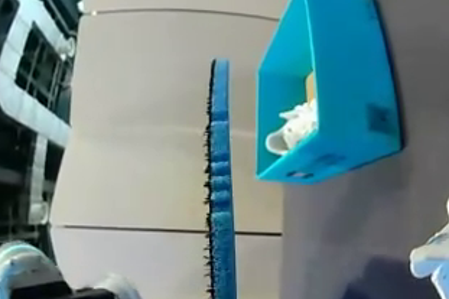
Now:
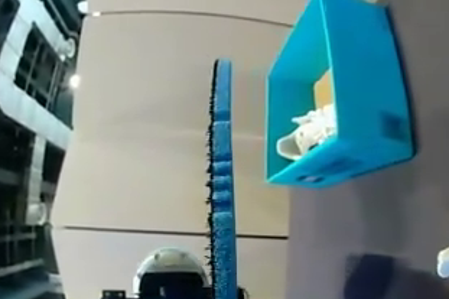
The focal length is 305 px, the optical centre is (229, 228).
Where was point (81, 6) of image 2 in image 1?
[80, 5]
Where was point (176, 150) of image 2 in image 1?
[174, 148]
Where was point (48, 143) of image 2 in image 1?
[49, 142]
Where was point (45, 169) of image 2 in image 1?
[47, 168]
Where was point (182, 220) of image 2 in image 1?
[182, 218]
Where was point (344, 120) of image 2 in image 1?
[327, 113]
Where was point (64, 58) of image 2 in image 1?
[64, 57]
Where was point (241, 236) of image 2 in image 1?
[240, 233]
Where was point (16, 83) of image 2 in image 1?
[17, 82]
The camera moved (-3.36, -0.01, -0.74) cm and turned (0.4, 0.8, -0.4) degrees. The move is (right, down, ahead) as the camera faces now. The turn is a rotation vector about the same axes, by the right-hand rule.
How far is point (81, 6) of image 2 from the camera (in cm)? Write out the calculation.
In image 1: (80, 5)
Lens distortion: too large to triangulate
Depth ~ 443.3 cm
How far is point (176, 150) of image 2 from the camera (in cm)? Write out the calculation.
In image 1: (174, 148)
Lens distortion: small
With the camera's turn undone = (174, 148) rotated by (-0.4, -0.8, 0.4) degrees = (170, 150)
Shift in x = 170 - 176 = -6 px, too small to triangulate
Depth ~ 176.6 cm
